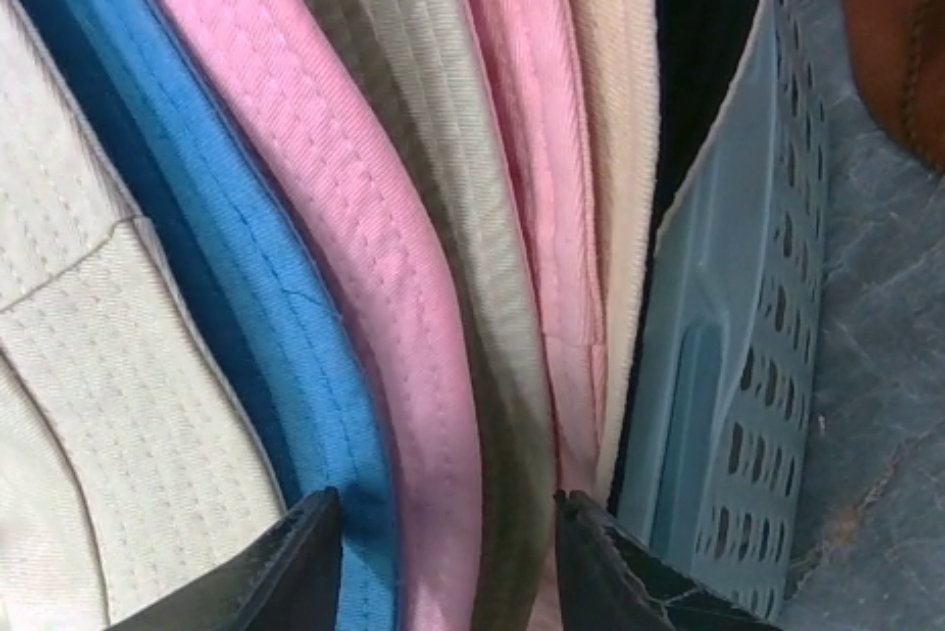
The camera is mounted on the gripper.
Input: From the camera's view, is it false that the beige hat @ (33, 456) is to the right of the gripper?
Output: Yes.
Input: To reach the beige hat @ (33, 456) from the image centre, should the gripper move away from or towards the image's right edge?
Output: Away from.
